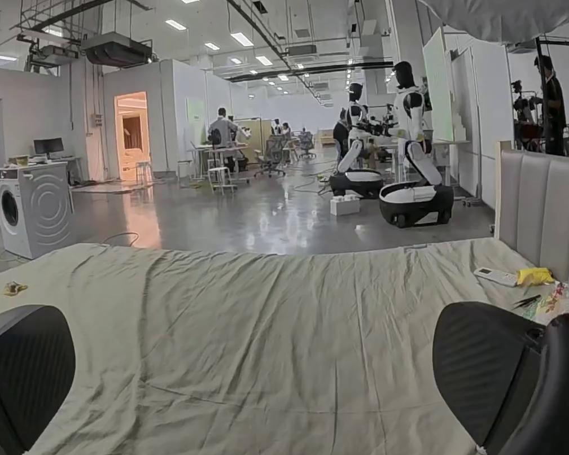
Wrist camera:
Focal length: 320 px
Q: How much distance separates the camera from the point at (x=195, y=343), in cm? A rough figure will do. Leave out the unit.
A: 73
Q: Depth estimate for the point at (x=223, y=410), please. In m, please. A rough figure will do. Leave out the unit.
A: 0.53
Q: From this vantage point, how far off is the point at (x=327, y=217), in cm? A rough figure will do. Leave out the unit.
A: 371
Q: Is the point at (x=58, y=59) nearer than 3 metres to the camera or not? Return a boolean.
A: False
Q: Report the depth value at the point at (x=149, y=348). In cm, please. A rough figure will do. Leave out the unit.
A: 70
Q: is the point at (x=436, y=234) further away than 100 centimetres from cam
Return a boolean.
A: True
